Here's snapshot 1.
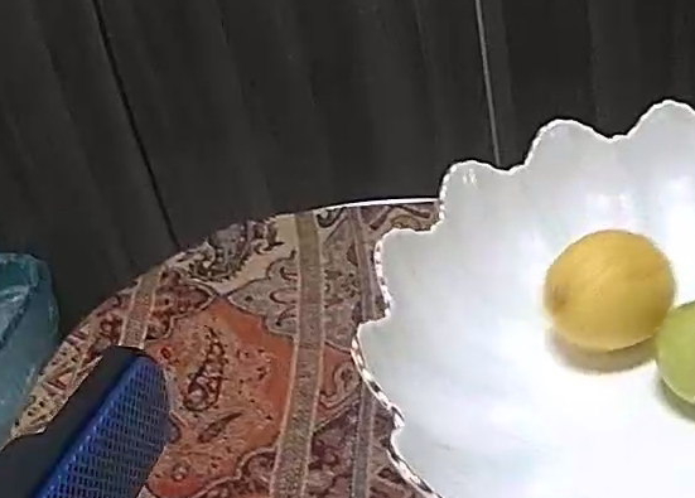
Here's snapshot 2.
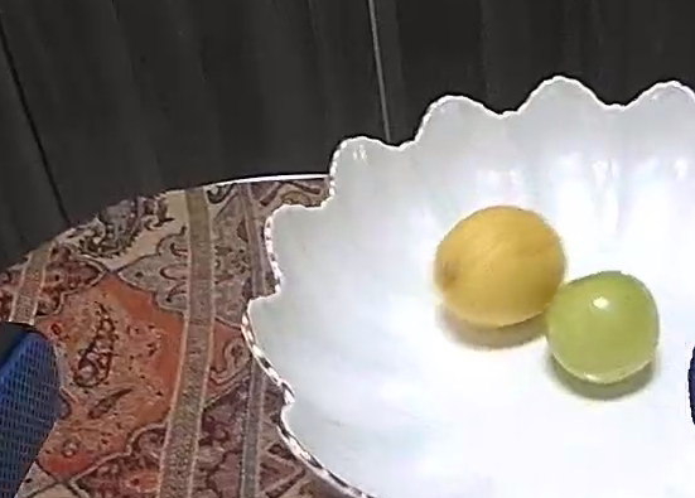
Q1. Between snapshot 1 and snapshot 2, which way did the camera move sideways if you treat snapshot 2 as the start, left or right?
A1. left

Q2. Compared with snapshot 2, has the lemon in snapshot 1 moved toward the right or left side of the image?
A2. right

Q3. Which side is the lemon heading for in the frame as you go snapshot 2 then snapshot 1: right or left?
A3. right

